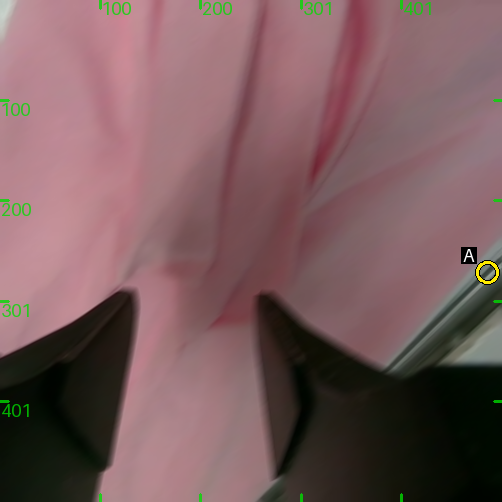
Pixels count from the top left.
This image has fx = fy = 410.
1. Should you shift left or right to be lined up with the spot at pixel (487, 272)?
Right
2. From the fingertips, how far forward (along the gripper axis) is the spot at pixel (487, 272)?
44 mm
